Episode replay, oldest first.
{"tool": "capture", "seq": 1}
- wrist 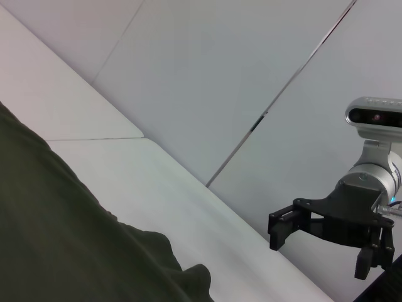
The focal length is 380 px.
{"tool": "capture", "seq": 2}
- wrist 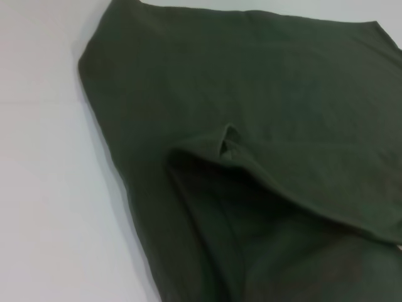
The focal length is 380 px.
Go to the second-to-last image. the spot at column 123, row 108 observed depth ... 864 millimetres.
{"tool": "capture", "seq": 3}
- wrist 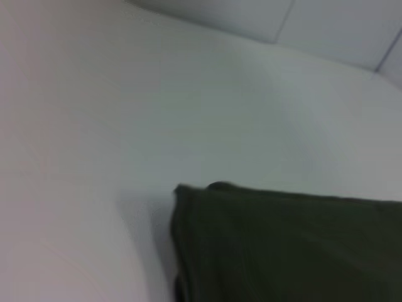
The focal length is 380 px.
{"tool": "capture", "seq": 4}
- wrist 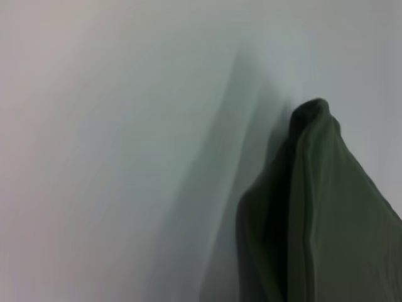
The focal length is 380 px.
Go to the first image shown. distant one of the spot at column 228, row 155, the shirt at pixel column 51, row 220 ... The spot at column 228, row 155.
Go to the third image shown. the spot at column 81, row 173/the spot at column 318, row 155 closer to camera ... The spot at column 81, row 173.
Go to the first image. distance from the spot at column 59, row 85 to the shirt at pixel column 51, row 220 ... 419 millimetres.
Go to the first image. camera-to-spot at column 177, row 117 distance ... 826 millimetres.
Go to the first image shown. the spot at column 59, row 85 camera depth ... 750 millimetres.
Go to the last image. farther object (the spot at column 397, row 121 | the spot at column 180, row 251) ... The spot at column 397, row 121.
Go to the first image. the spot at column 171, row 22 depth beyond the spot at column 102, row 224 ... 375 millimetres.
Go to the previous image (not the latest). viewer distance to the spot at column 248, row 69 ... 655 millimetres.
